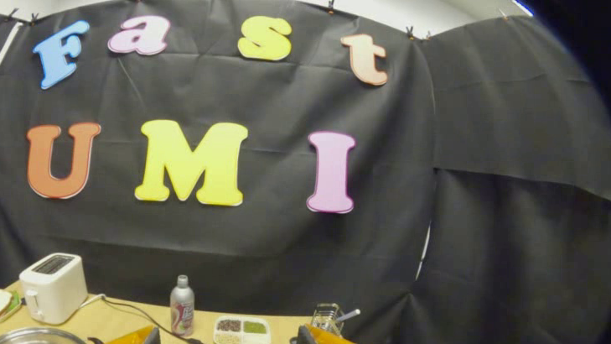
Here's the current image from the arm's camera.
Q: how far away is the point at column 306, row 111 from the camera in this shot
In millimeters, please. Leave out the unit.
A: 952
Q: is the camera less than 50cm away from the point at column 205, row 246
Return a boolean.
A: false
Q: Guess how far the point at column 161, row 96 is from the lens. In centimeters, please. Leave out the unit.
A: 81.7
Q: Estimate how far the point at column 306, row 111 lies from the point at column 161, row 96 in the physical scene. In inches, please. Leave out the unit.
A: 19.9
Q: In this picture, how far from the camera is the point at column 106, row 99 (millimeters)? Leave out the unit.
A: 744
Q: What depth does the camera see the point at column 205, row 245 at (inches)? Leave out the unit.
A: 32.1
